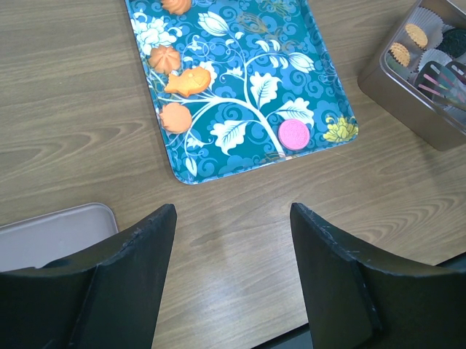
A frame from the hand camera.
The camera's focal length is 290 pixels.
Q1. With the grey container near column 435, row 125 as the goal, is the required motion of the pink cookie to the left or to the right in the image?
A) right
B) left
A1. A)

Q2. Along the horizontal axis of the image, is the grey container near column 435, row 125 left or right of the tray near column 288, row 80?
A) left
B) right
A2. B)

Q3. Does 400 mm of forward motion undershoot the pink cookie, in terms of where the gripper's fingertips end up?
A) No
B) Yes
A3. A)

